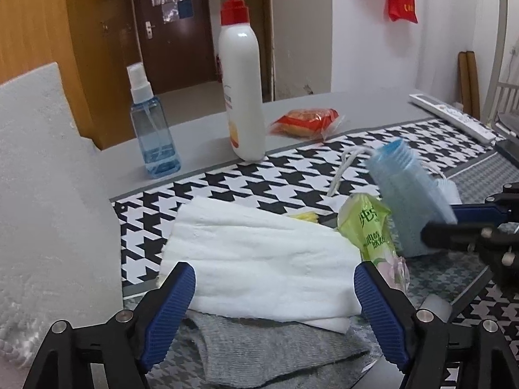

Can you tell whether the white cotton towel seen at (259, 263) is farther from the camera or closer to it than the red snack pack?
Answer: closer
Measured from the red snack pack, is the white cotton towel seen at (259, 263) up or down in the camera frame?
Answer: down
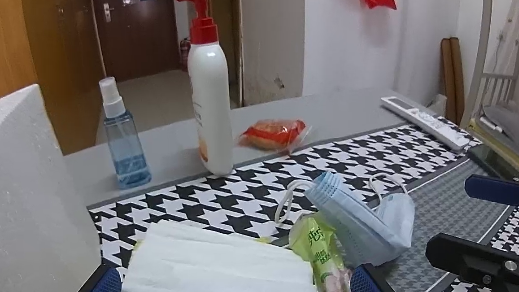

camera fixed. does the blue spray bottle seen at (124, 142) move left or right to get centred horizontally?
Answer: right
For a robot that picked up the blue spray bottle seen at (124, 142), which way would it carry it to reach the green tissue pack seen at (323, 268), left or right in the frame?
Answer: right
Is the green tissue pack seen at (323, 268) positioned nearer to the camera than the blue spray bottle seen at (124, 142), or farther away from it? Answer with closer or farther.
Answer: closer
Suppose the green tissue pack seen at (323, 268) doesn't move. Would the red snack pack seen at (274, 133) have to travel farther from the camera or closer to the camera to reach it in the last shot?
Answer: closer
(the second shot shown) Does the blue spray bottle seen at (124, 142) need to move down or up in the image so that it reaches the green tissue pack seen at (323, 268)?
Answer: down
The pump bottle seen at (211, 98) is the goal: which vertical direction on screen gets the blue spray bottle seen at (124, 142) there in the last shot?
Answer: up
